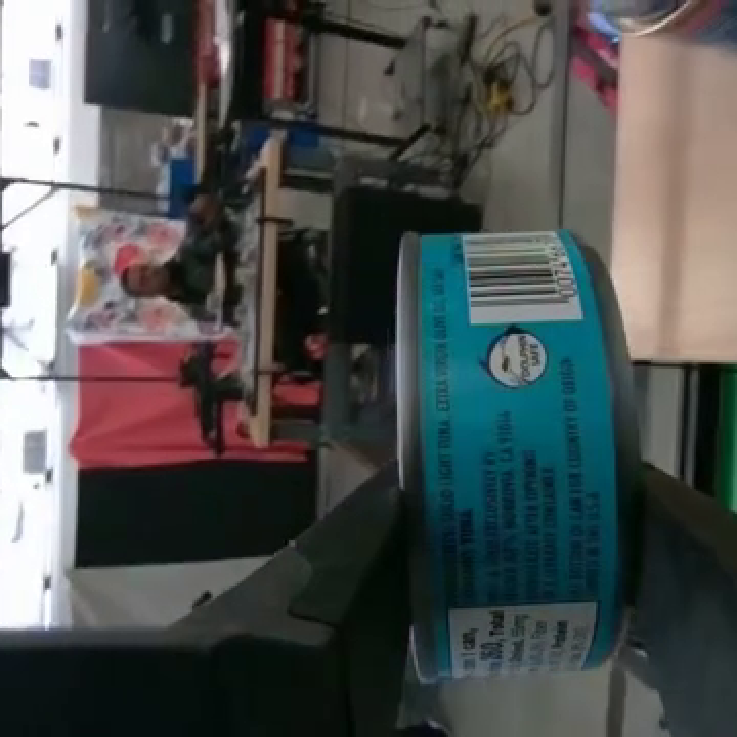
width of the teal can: 3 cm
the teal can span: 7 cm
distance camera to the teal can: 9 cm
